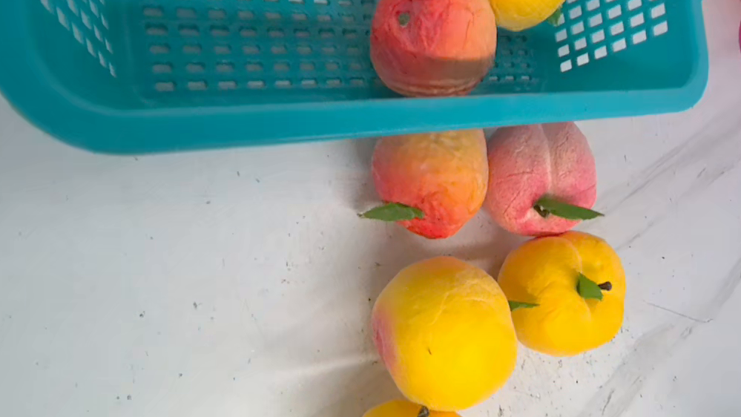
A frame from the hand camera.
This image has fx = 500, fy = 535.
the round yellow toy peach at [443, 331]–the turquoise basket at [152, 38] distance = 0.199 m
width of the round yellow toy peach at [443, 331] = 0.068 m
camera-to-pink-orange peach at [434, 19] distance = 0.255 m
